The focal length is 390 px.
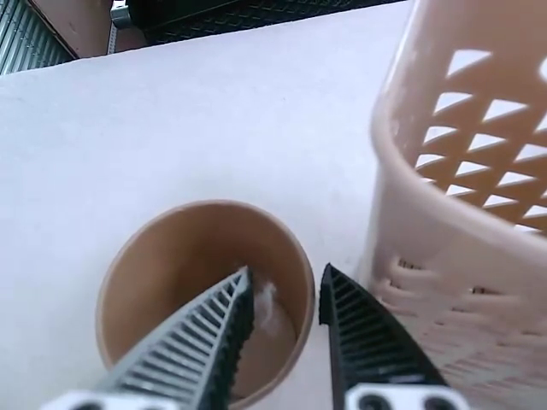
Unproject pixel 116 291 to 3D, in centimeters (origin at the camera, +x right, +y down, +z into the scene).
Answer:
(-5.9, 3.2, 14.6)

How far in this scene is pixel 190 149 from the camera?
26.9cm

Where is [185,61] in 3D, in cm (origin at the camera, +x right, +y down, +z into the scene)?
(-7.1, -11.8, 31.4)

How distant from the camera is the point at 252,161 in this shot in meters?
0.258

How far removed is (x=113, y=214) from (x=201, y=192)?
2.30 inches

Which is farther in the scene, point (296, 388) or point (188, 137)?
point (188, 137)

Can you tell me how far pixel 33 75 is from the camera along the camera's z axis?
1.073 feet

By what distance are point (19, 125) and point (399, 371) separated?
32.7 cm

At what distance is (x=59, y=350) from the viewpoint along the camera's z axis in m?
0.212

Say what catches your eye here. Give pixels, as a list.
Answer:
- basket [461, 170]
- paper cup [172, 265]

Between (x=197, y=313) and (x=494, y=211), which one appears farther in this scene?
(x=494, y=211)

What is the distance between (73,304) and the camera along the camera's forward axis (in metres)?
0.224

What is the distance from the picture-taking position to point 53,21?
0.906m

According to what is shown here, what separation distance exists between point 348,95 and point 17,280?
9.73 inches

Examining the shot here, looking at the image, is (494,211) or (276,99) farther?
(276,99)

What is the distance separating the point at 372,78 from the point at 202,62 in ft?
0.438

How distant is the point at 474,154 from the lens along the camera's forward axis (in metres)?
0.157

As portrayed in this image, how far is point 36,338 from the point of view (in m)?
0.216
